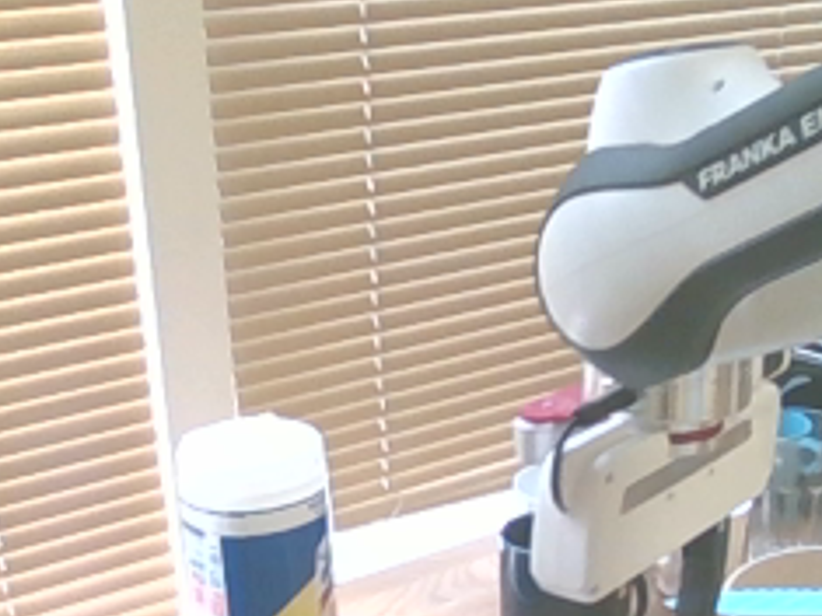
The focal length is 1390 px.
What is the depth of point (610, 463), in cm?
67.8
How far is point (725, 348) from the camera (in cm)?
58.3
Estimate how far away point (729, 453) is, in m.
0.770
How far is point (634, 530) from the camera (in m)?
0.710
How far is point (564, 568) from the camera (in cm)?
69.1
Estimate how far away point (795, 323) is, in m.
0.591
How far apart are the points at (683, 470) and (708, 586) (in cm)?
9.7
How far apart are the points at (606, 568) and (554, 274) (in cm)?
17.6
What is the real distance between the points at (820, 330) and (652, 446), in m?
0.118
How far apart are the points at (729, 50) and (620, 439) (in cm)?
18.7
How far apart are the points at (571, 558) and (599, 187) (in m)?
0.198
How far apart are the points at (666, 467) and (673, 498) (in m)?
0.019
